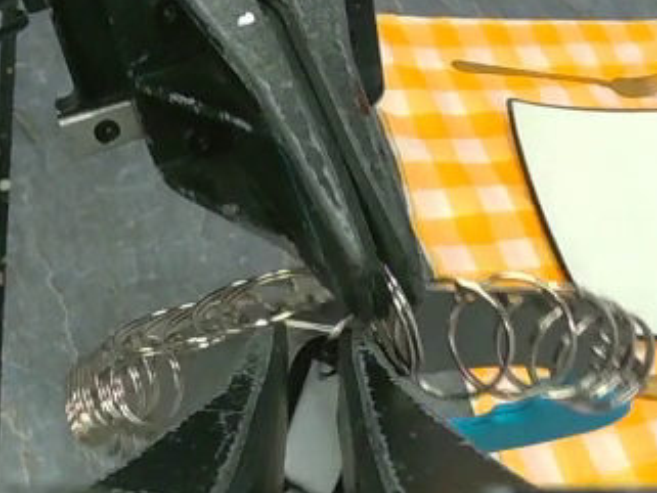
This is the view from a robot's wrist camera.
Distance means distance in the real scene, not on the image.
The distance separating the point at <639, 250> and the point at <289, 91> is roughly 52 centimeters.
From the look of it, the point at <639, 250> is 60 centimeters from the camera.
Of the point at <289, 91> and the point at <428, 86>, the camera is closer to the point at <289, 91>.
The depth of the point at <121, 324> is 49 centimeters.
